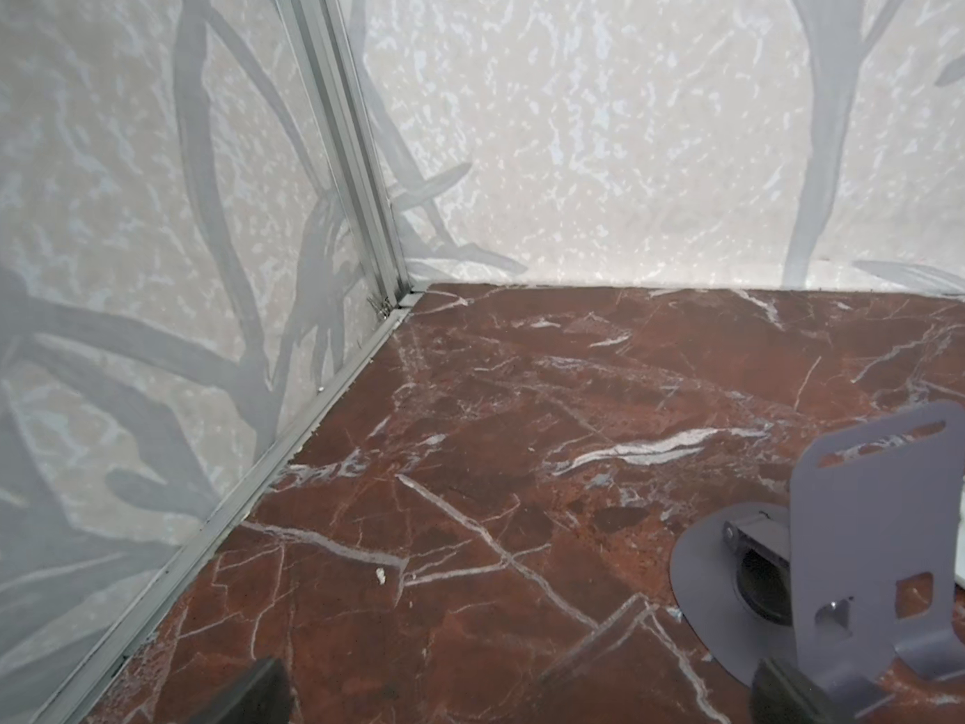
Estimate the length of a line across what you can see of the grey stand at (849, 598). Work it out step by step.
True span ≈ 7.7 cm
Edges: (804, 452), (881, 703)
Apparent span = √((881 - 804)² + (703 - 452)²) = 263 px
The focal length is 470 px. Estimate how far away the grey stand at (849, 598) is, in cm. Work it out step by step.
Distance = focal length × true span / apparent span = 470 × 7.7 / 263 = 13.8 cm
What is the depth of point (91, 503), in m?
0.268
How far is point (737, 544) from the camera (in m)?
0.210
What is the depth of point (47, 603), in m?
0.251
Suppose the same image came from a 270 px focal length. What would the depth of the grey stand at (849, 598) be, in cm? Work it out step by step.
Distance = focal length × true span / apparent span = 270 × 7.7 / 263 = 7.9 cm
